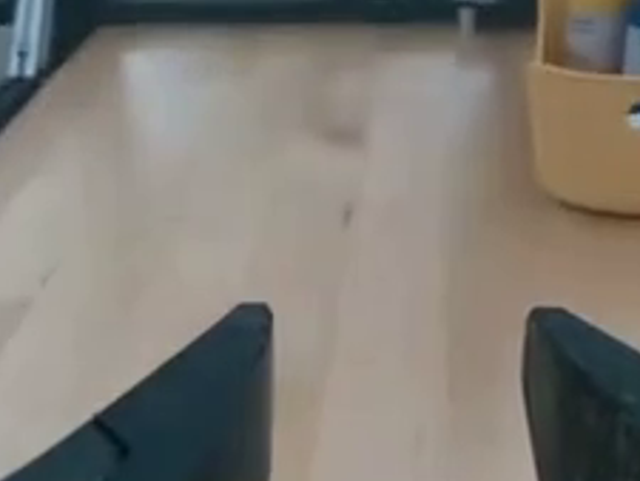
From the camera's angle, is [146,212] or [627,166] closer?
[627,166]

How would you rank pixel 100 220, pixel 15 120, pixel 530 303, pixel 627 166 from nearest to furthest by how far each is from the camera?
pixel 530 303, pixel 627 166, pixel 100 220, pixel 15 120

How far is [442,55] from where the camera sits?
0.646 meters

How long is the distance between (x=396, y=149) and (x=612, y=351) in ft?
1.445

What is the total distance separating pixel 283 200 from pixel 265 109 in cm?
11.9

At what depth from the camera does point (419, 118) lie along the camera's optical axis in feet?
1.839

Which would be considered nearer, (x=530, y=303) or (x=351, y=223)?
(x=530, y=303)

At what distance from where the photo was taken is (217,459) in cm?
7.4

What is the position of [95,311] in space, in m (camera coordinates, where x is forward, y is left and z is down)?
(0.409, 0.099, 0.031)

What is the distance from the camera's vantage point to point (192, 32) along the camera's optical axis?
71.2 cm

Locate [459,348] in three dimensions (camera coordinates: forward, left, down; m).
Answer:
(0.376, -0.056, 0.043)

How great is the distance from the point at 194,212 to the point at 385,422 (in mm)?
183

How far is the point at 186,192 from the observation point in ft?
1.633

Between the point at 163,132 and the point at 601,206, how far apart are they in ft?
0.859

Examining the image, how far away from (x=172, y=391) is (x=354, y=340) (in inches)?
11.95

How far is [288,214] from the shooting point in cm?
47.2

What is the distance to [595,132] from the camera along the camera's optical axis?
438 mm

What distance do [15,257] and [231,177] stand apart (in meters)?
0.123

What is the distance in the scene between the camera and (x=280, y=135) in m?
0.551

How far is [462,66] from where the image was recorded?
2.062ft

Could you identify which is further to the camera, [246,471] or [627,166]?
[627,166]

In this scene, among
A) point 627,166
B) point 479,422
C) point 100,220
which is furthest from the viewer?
point 100,220

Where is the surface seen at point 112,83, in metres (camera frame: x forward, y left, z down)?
(0.635, 0.143, -0.108)
